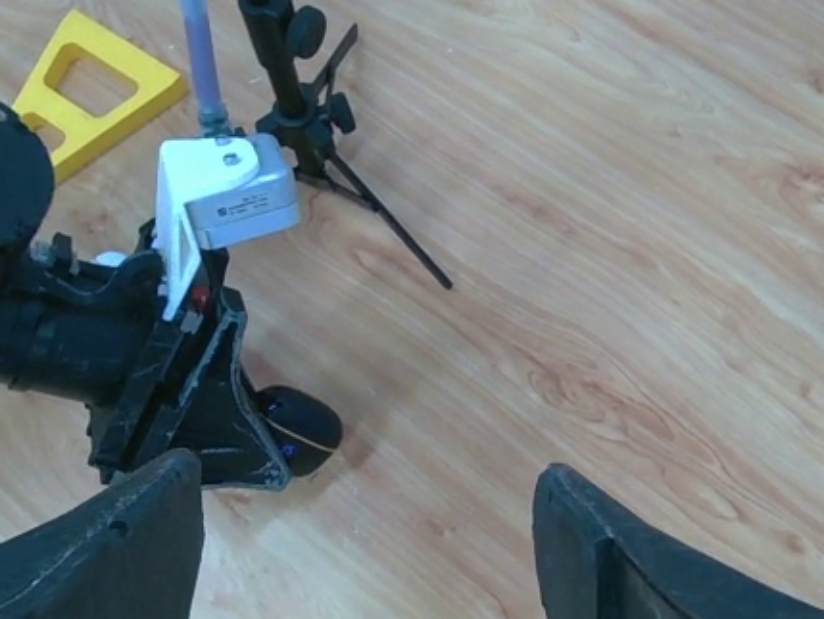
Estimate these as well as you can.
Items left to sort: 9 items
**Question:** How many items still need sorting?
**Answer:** There are 9 items left to sort.

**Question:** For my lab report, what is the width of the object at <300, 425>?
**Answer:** 0.033 m

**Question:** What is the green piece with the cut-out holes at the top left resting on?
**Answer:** It's yellow, not green; a wood-grain surface.

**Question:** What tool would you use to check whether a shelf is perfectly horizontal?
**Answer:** A spirit level

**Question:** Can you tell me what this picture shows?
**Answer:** A black robotic gripper with a white-bracketed camera holds or touches a dark rounded object on a wood-grain surface, near a black stand with legs and a yellow piece with cut-out holes, while another gripper's dark jaws show at the bottom.

